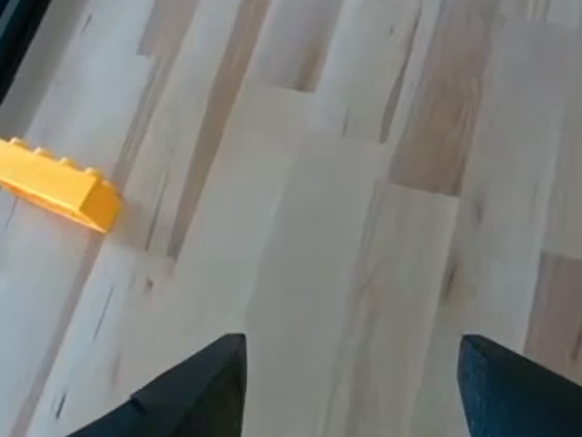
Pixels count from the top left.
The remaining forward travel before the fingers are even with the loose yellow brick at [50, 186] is 16 centimetres.
